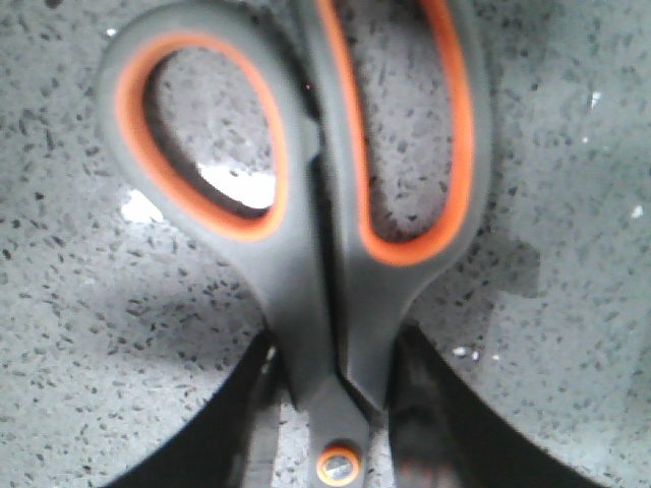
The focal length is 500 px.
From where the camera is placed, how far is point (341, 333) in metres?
0.108

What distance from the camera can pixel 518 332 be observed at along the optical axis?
4.96 inches

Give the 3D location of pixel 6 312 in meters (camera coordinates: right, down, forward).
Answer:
(-0.080, 0.020, 0.125)

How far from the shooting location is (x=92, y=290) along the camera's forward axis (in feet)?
0.404

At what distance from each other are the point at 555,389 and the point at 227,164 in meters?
0.101

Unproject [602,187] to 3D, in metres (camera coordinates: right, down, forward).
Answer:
(0.063, -0.011, 0.116)

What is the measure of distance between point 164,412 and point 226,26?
0.097m

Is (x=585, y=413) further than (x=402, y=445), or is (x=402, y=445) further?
(x=585, y=413)

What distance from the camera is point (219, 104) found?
0.109 m

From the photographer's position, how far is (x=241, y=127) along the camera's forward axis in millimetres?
110

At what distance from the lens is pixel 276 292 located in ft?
0.346

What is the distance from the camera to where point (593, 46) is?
0.108 metres

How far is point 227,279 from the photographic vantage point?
0.123 meters

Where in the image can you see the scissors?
(304, 233)

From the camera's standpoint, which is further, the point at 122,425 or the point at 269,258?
the point at 122,425

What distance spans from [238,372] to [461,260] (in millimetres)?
59

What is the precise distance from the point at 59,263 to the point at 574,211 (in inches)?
4.86

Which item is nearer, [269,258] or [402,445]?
[402,445]
